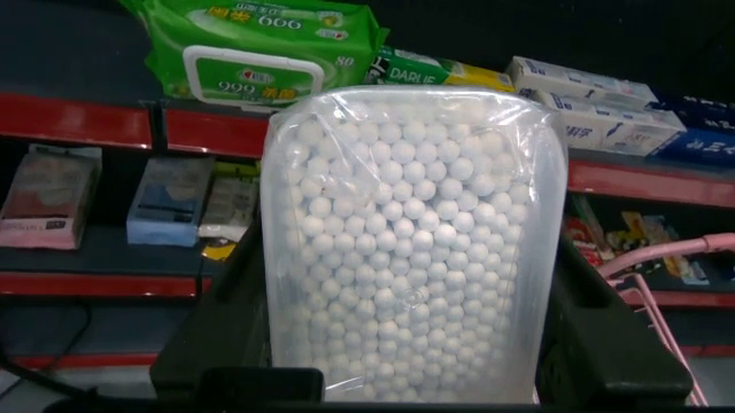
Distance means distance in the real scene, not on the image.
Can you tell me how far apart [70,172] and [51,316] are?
1.510ft

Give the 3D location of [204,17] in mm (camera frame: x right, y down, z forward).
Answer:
(-121, -148, 296)

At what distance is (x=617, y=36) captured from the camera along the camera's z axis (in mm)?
639

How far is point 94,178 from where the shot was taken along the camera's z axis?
0.71 meters

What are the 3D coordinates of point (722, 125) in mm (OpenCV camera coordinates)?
(487, -110, 504)

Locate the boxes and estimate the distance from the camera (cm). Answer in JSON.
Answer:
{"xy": [598, 98], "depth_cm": 48.4}

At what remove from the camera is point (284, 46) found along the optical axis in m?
0.31

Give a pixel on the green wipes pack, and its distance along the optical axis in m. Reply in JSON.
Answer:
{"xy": [260, 46], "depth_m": 0.305}

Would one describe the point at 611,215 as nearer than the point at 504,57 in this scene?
No

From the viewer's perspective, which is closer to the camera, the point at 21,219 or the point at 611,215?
the point at 21,219

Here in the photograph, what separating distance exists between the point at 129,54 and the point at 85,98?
0.07 metres

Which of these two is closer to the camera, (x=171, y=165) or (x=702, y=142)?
(x=702, y=142)

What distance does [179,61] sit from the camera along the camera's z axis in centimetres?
31.5

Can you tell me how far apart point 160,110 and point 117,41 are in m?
0.11

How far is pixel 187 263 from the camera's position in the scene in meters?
0.69

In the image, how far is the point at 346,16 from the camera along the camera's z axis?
0.34 m

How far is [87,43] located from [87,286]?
0.46 m

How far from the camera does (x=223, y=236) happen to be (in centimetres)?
70.7

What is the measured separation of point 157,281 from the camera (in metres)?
0.68

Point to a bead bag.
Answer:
(414, 195)
